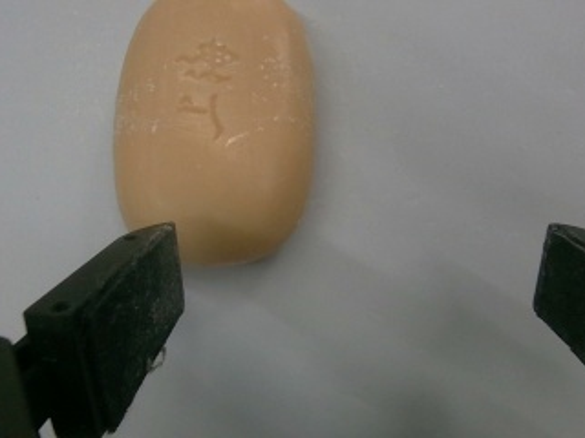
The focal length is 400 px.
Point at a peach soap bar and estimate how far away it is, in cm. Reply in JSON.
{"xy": [214, 115], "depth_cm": 10.4}
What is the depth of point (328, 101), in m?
0.133
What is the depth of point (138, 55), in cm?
11.1
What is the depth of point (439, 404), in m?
0.112
